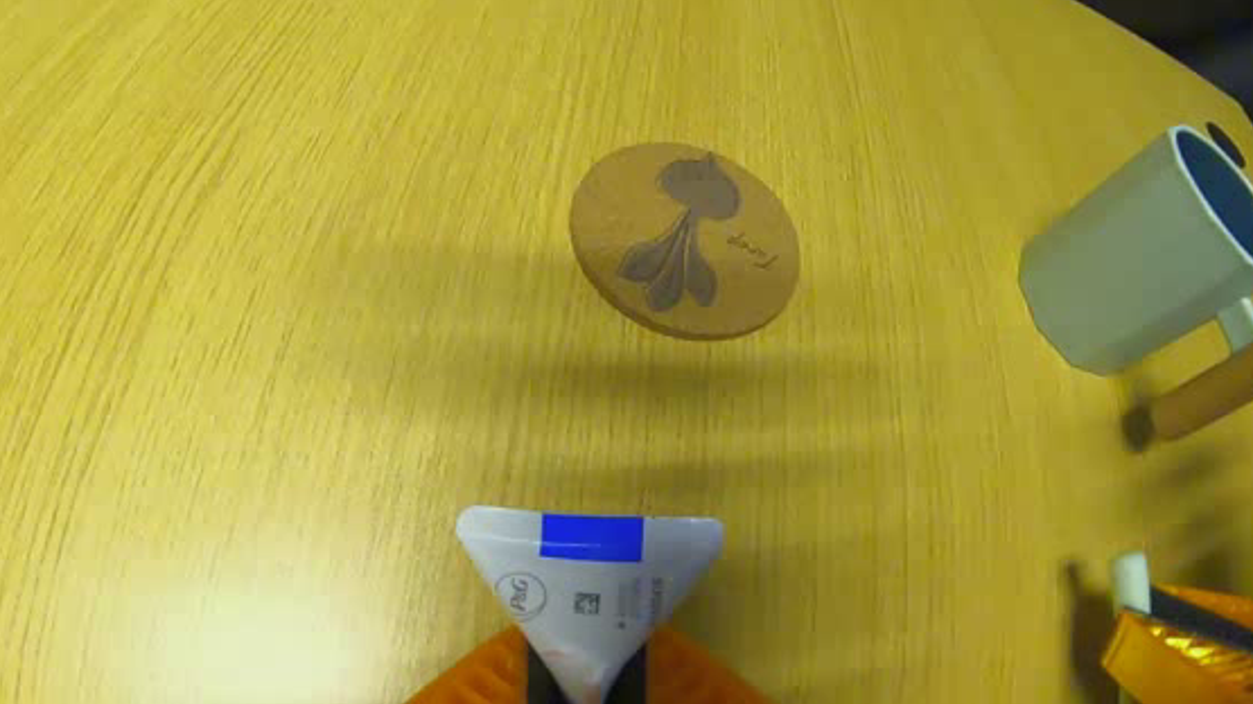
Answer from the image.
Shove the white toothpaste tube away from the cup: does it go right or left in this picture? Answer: Left
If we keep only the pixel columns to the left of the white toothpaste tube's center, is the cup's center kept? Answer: No
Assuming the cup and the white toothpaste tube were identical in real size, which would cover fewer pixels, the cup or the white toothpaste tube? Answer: The cup
